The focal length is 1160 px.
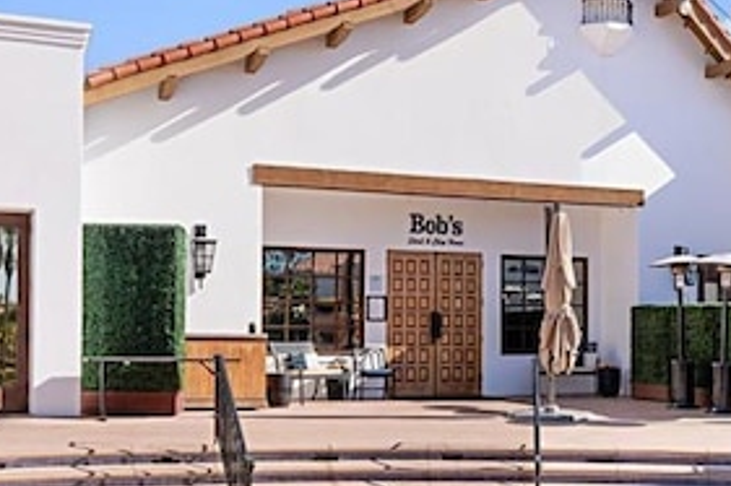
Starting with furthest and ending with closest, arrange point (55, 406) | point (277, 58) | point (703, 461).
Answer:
point (277, 58) > point (55, 406) > point (703, 461)

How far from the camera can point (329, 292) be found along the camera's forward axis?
17832mm

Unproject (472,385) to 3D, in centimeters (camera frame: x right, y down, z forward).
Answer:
(169, 226, 1828)

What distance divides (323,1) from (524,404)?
20.5ft

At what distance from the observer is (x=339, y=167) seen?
16449mm

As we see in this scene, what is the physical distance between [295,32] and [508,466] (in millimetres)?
7809

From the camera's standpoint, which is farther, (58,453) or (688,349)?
(688,349)

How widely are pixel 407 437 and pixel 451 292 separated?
7049 millimetres

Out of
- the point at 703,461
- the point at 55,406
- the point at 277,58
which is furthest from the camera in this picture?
the point at 277,58

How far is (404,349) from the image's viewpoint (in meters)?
18.0

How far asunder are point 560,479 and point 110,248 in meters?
6.73

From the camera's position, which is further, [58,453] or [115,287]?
[115,287]

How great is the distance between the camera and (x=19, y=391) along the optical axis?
45.7ft

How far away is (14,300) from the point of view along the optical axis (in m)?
14.0

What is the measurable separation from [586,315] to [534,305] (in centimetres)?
100

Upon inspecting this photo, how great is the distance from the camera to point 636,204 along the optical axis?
17909 mm

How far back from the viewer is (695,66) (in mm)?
18578

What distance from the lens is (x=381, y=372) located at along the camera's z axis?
17475 millimetres

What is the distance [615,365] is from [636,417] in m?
4.46

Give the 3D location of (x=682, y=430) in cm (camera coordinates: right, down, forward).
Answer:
(344, 203, 1226)

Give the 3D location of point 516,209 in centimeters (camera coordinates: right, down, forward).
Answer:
(243, -54, 1863)

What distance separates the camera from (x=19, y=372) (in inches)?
549

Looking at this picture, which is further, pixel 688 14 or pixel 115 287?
pixel 688 14
